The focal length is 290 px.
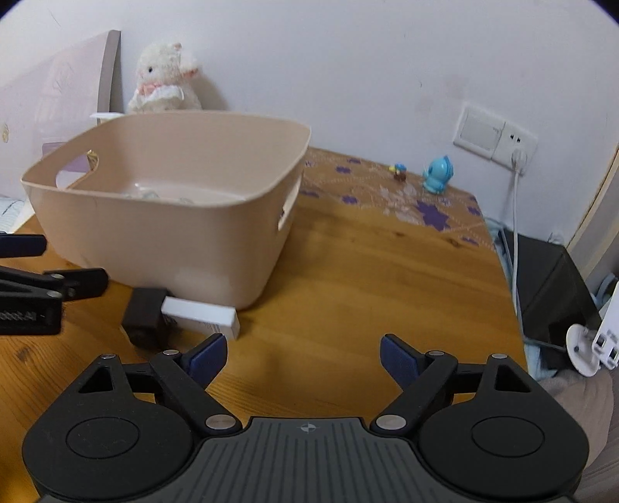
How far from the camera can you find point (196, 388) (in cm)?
7.1

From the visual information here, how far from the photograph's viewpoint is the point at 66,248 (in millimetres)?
226

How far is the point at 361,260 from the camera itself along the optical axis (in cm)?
31.9

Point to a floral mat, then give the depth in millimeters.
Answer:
[387,194], 442 millimeters

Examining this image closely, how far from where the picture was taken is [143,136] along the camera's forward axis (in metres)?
0.325

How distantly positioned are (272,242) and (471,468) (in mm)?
210

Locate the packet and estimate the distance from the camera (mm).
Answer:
(145,321), 194 mm

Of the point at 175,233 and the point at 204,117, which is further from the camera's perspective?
the point at 204,117

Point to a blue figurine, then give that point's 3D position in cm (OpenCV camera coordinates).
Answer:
[437,176], at (22.5, -16.8, 45.2)

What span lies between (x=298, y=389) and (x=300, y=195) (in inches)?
10.95

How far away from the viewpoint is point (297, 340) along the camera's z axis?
0.781 feet

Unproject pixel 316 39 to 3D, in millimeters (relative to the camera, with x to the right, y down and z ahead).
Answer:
(14, -419, 396)

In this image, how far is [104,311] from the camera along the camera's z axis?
0.227 m

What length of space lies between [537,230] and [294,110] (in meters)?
0.602

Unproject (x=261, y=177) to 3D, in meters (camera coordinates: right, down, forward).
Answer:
(-0.059, -0.119, 0.345)

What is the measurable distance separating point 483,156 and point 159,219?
56.2 cm

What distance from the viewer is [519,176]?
0.456 meters

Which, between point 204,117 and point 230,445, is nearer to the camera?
point 230,445

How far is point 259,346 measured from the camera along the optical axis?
9.02 inches

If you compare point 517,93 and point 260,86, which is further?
point 260,86
